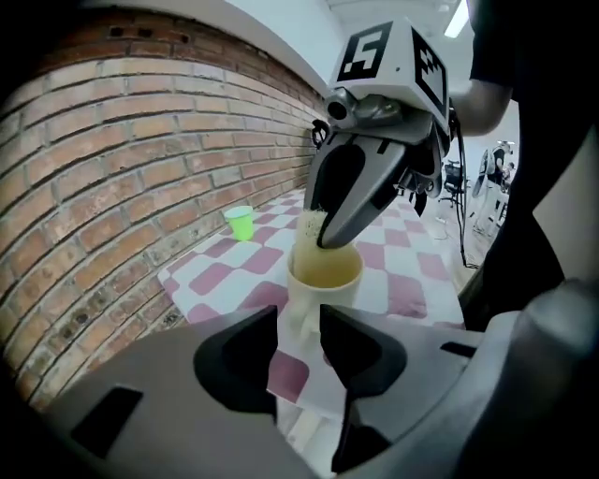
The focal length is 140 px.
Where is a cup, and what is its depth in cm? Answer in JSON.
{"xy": [238, 217], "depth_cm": 32.2}
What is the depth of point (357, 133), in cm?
10.2
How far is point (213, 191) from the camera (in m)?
0.385
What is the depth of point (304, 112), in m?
0.735
